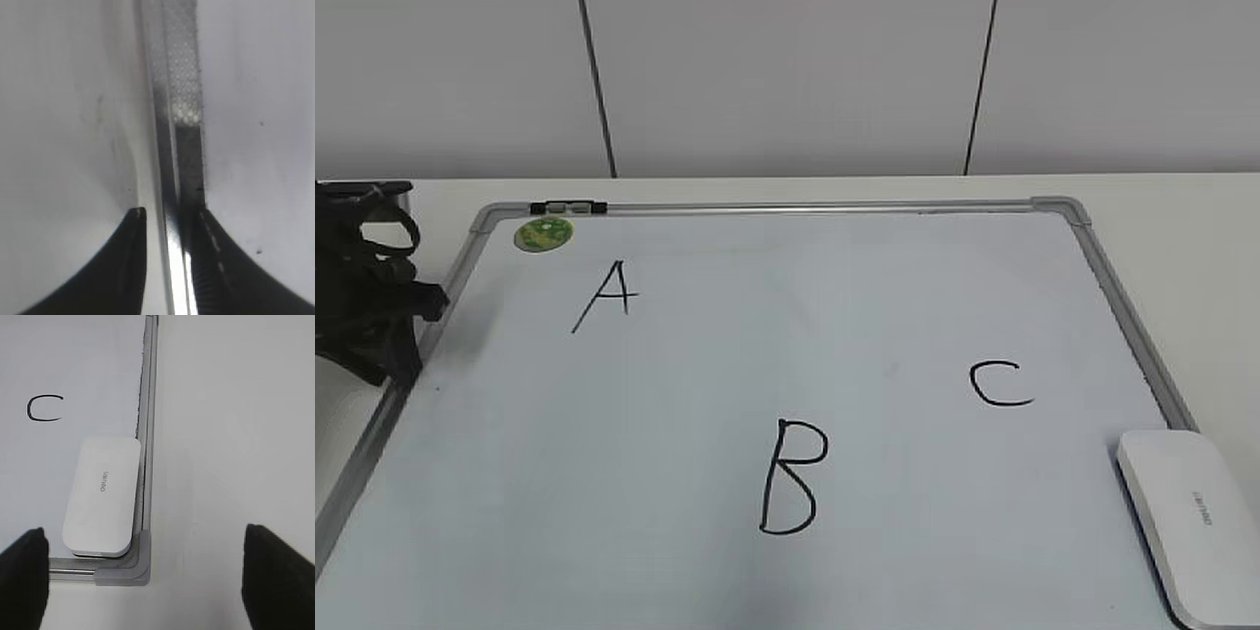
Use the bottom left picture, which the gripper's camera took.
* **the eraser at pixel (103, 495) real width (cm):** 6.0
